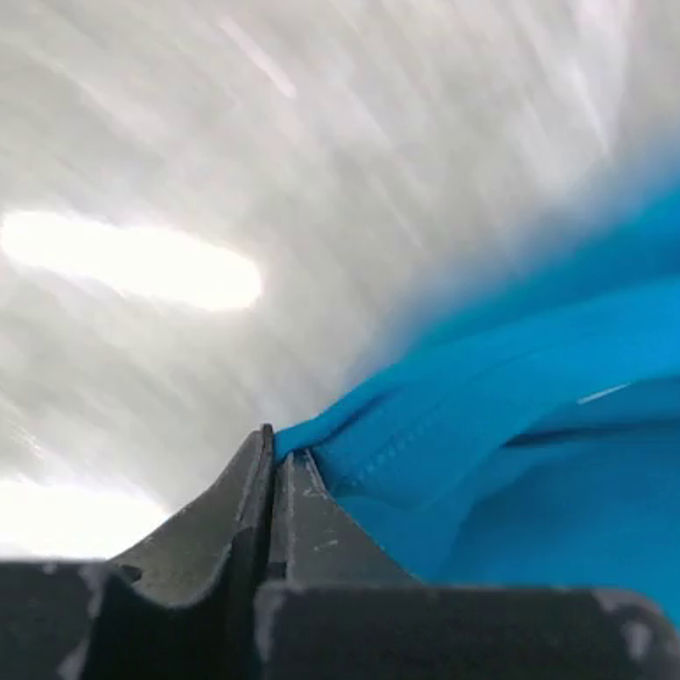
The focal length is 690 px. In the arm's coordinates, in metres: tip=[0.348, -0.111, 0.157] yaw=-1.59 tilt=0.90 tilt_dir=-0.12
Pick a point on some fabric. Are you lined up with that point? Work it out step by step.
Fabric: pixel (643, 417)
Where the gripper would land if it went straight down: (255, 413)
Error right in the image: about 0.163 m
Error up in the image: about 0.000 m
Image right, in the arm's axes = (cos(yaw), sin(yaw)) = (cos(-1.59), sin(-1.59)) = (-0.019, -1.000)
Image up, in the arm's axes = (-sin(yaw), cos(yaw)) = (1.000, -0.019)
Move = error right * image right + error up * image up = 0.163 * (-0.019, -1.000) + 0.000 * (1.000, -0.019) = (-0.003, -0.163) m
Goal = tip + move = (0.348, -0.111) + (-0.003, -0.163) = (0.345, -0.274) m
Length of the move = sqrt((-0.003)^2 + (-0.163)^2) = 0.163 m
Lined up (within 0.02 m)? 0.163 >= 0.02, so no
